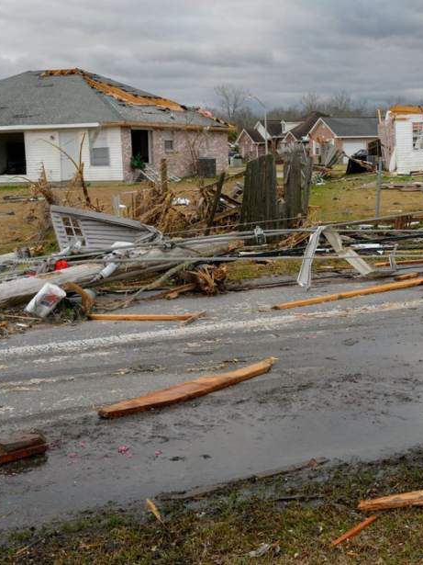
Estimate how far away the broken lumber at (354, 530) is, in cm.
393.8
